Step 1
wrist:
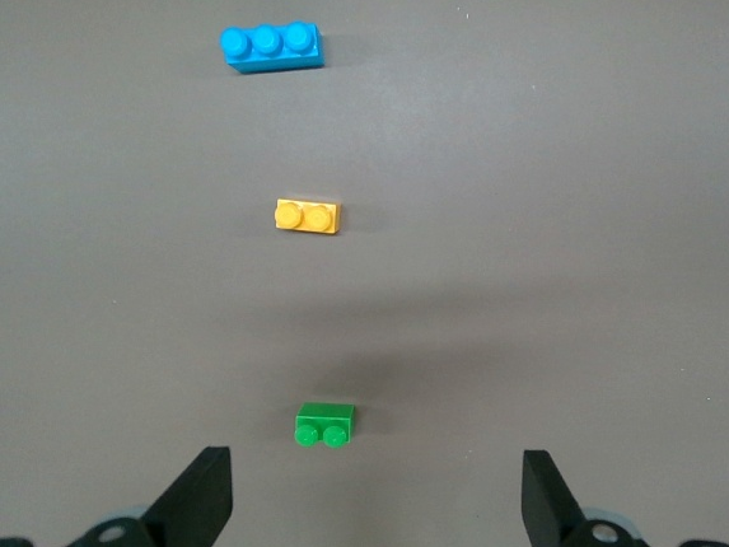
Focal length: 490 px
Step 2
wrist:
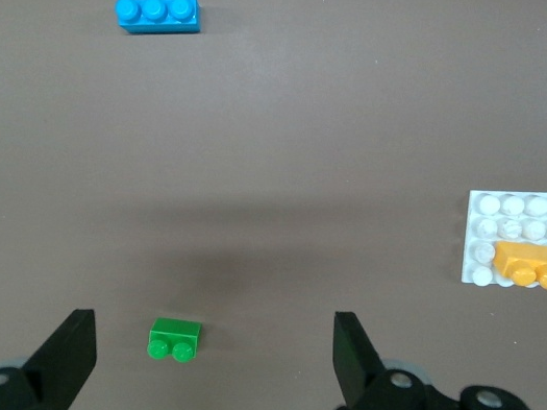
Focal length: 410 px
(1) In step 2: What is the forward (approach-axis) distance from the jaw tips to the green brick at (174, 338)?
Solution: 33.9 centimeters
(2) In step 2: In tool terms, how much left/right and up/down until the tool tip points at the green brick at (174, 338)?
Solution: 7.7 centimeters left, 18.9 centimeters down
